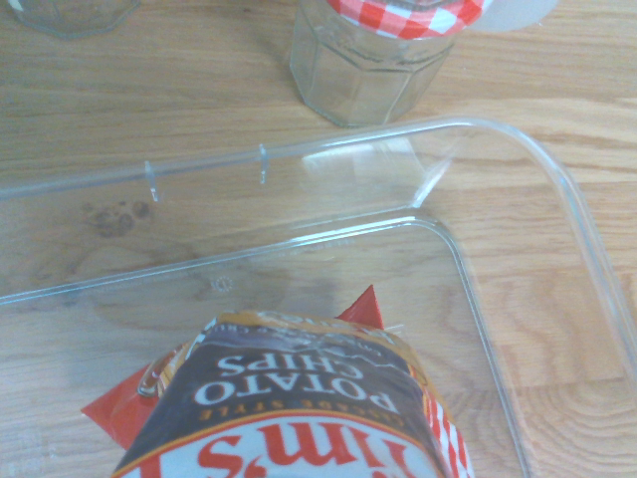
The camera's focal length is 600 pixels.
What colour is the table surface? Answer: The table surface is light brown.
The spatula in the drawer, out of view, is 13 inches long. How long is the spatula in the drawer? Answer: 13 inches
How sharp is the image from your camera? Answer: It is a little soft and grainy, but large lettering is still readable.
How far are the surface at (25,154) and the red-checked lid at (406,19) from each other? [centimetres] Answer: roughly 18.7 centimetres
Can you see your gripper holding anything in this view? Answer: No, the gripper isn't visible
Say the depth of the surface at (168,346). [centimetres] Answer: It's 27.3 centimetres away.
